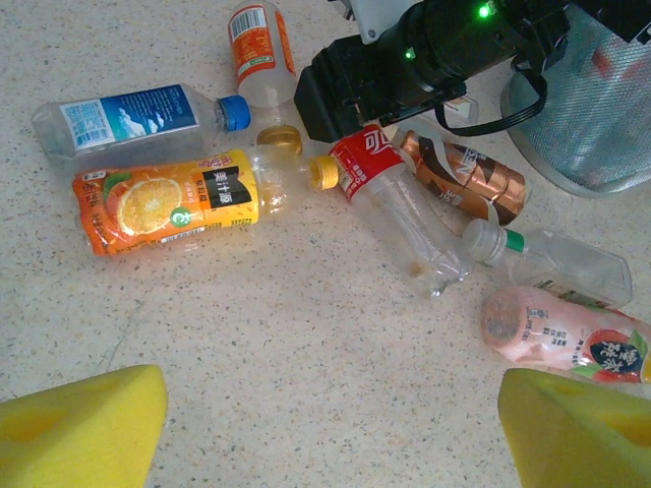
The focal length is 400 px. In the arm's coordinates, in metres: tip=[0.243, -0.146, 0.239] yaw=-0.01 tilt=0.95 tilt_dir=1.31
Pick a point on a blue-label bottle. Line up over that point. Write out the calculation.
Blue-label bottle: pixel (123, 121)
Spot straight below the gripper: (228, 413)
Offset right in the picture ≈ -0.107 m
Offset up in the picture ≈ 0.198 m
Picture right, in the arm's axes = (cos(yaw), sin(yaw)) = (cos(-0.01), sin(-0.01)) = (1.000, -0.010)
Picture up, in the arm's axes = (-sin(yaw), cos(yaw)) = (0.010, 1.000)
Move = offset right × picture right + offset up × picture up = -0.107 × (1.000, -0.010) + 0.198 × (0.010, 1.000) = (-0.105, 0.199) m
New position = tip + move = (0.243, -0.146) + (-0.105, 0.199) = (0.138, 0.053) m
Distance to move = √((-0.105)² + 0.199²) = 0.225 m
Lined up to begin with (within 0.02 m)? 0.225 ≥ 0.02, so no
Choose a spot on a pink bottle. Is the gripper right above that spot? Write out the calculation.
Pink bottle: pixel (565, 337)
Spot straight below the gripper: (228, 413)
Offset right in the picture ≈ 0.271 m
Offset up in the picture ≈ 0.064 m
Picture right, in the arm's axes = (cos(yaw), sin(yaw)) = (cos(-0.01), sin(-0.01)) = (1.000, -0.010)
Picture up, in the arm's axes = (-sin(yaw), cos(yaw)) = (0.010, 1.000)
Move = offset right × picture right + offset up × picture up = 0.271 × (1.000, -0.010) + 0.064 × (0.010, 1.000) = (0.272, 0.061) m
New position = tip + move = (0.243, -0.146) + (0.272, 0.061) = (0.515, -0.085) m
Distance to move = √(0.272² + 0.061²) = 0.279 m
Lined up (within 0.02 m)? 0.279 ≥ 0.02, so no
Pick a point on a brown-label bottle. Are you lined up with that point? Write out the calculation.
Brown-label bottle: pixel (463, 176)
Spot straight below the gripper: (228, 413)
Offset right in the picture ≈ 0.196 m
Offset up in the picture ≈ 0.217 m
Picture right, in the arm's axes = (cos(yaw), sin(yaw)) = (cos(-0.01), sin(-0.01)) = (1.000, -0.010)
Picture up, in the arm's axes = (-sin(yaw), cos(yaw)) = (0.010, 1.000)
Move = offset right × picture right + offset up × picture up = 0.196 × (1.000, -0.010) + 0.217 × (0.010, 1.000) = (0.198, 0.215) m
New position = tip + move = (0.243, -0.146) + (0.198, 0.215) = (0.441, 0.069) m
Distance to move = √(0.198² + 0.215²) = 0.292 m
Lined up (within 0.02 m)? 0.292 ≥ 0.02, so no
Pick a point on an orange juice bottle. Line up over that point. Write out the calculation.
Orange juice bottle: pixel (168, 198)
Spot straight below the gripper: (228, 413)
Offset right in the picture ≈ -0.063 m
Offset up in the picture ≈ 0.137 m
Picture right, in the arm's axes = (cos(yaw), sin(yaw)) = (cos(-0.01), sin(-0.01)) = (1.000, -0.010)
Picture up, in the arm's axes = (-sin(yaw), cos(yaw)) = (0.010, 1.000)
Move = offset right × picture right + offset up × picture up = -0.063 × (1.000, -0.010) + 0.137 × (0.010, 1.000) = (-0.062, 0.138) m
New position = tip + move = (0.243, -0.146) + (-0.062, 0.138) = (0.181, -0.008) m
Distance to move = √((-0.062)² + 0.138²) = 0.151 m
Lined up to begin with (within 0.02 m)? 0.151 ≥ 0.02, so no
